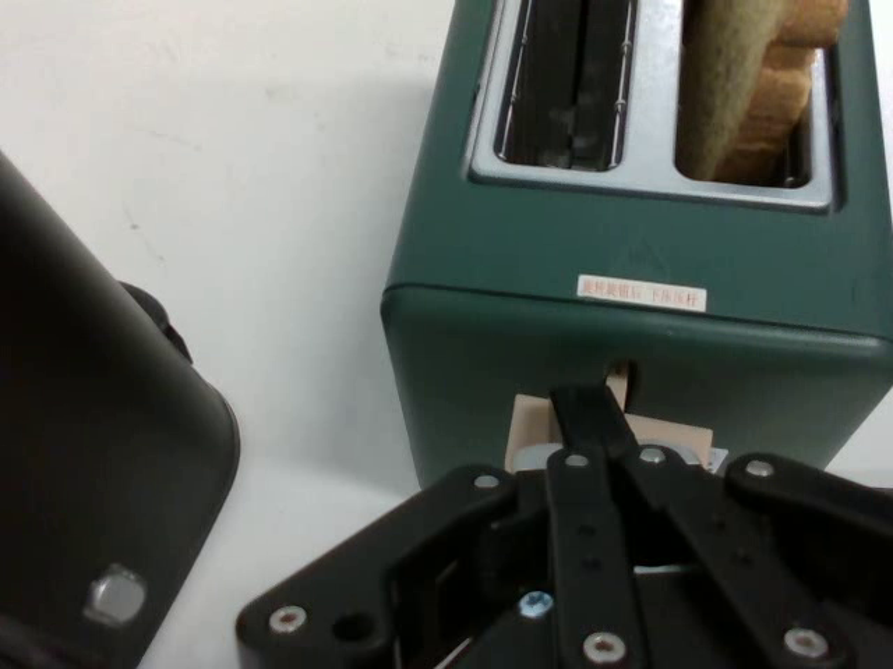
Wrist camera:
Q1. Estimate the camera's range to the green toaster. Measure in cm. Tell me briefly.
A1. The green toaster sits about 22 cm away.

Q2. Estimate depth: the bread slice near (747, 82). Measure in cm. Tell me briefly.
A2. 24 cm, roughly.

